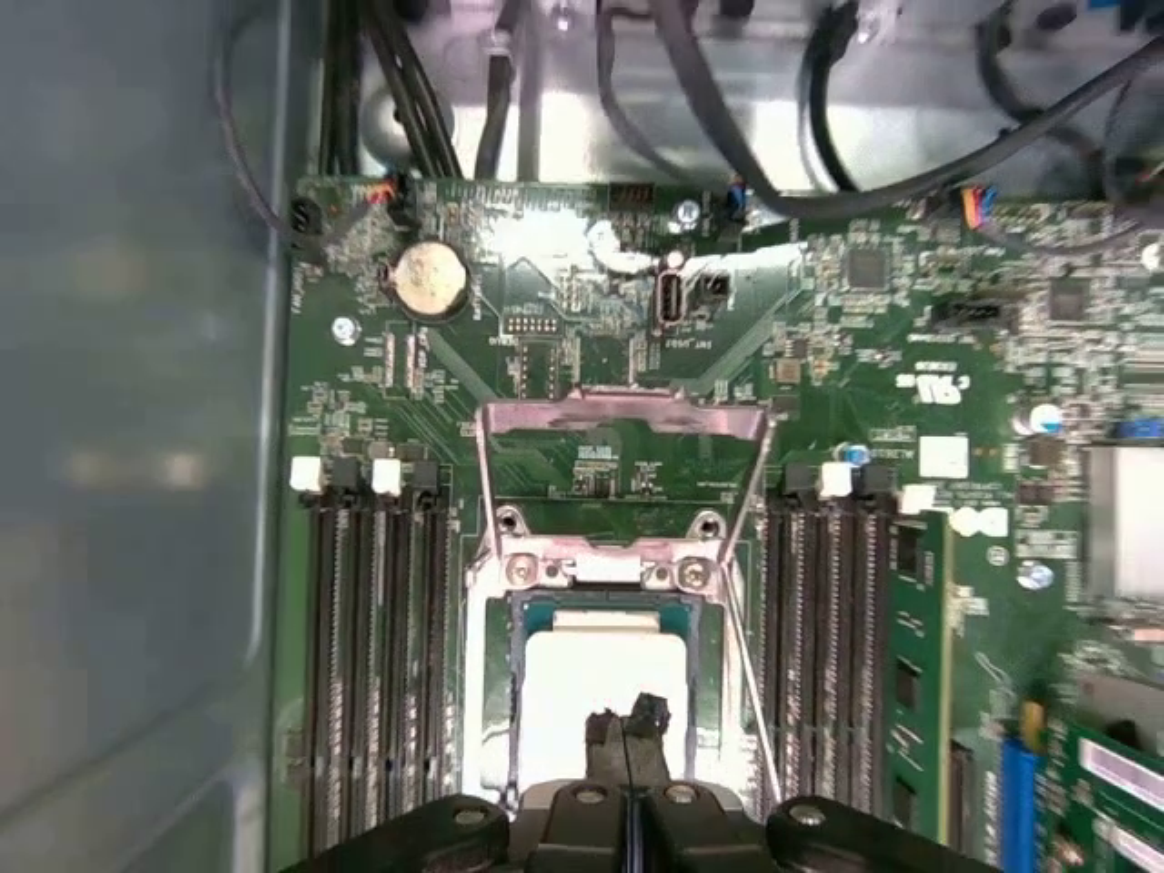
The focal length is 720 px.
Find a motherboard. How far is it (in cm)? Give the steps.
Position in the image: (793, 481)
Opposite edges: (282, 523), (1152, 523)
Size in pixels = 1152 - 282 = 870 px
True size ~ 23.8 cm
Distance from the camera = focal length * true size / size in pixels = 720 * 23.8 / 870 = 19.7 cm
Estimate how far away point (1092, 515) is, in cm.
20.1
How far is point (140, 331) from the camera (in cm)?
13.8
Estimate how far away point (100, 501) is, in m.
0.127
